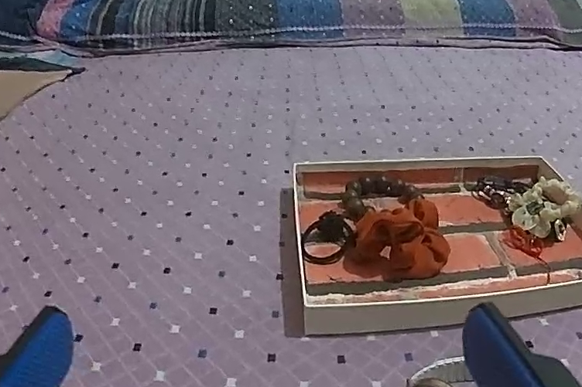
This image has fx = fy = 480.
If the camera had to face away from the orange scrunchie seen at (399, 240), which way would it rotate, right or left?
left
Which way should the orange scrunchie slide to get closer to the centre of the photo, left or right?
left
